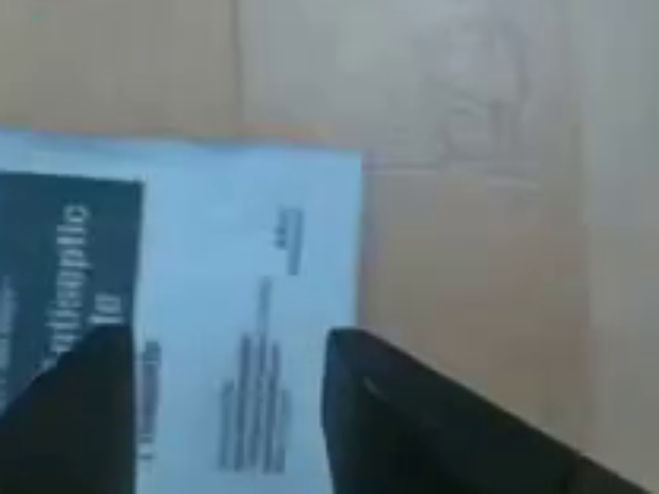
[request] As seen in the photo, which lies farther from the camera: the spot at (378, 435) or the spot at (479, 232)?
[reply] the spot at (479, 232)
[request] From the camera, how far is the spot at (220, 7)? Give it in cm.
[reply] 12.8 centimetres
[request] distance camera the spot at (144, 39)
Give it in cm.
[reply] 12.6 centimetres
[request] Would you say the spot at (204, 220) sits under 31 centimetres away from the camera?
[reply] yes
